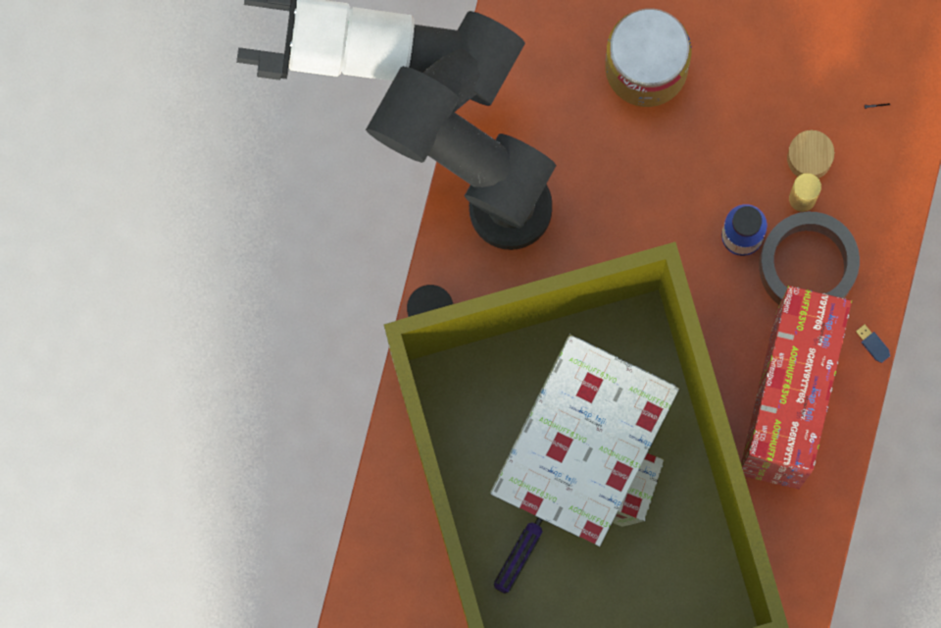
Estimate the distance from the camera to the cylinder at (805, 192). Measure in feet. Roughly is fine.
14 feet or so.

Camera-to-point at (251, 41) range in feet? Roughly is fine.
Close to 16 feet.

How far away does the point at (792, 297) sit from the point where this was shot in feet? Roughly is fine.
13 feet, roughly.

please estimate depth for the plug at (873, 344)
Measure in feet. Roughly is fine.
The depth is 14 feet.

From this vantage point, how far off is the point at (169, 497) in feet? Roughly is fine.
Roughly 16 feet from the viewpoint.

How far is the point at (267, 65) from where the picture was taken in feet? Roughly is fine.
It's about 13 feet away.

How far back from the lens is the point at (690, 393) in feet? Roughly is fine.
Roughly 14 feet from the viewpoint.

